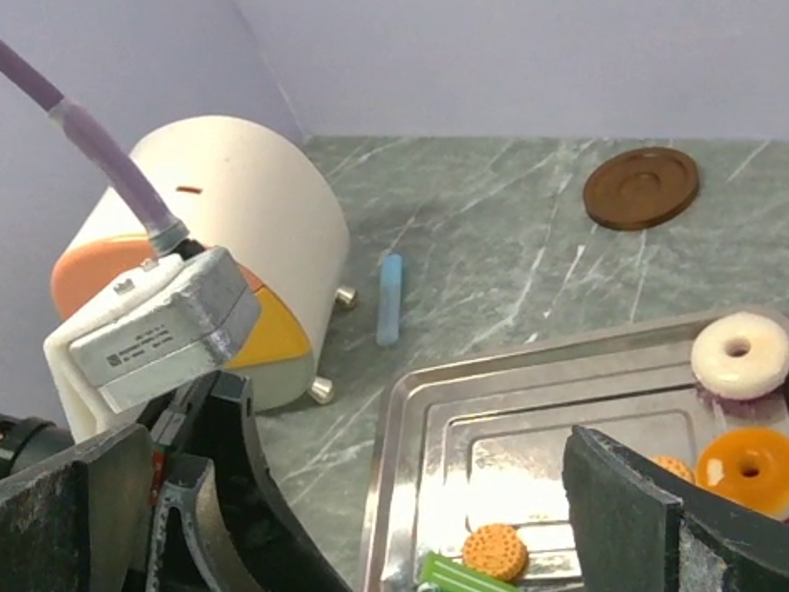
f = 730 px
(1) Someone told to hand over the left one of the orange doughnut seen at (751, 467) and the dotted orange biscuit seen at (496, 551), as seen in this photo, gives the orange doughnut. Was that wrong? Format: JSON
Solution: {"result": "yes"}
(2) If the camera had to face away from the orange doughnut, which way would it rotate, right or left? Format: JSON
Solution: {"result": "left"}
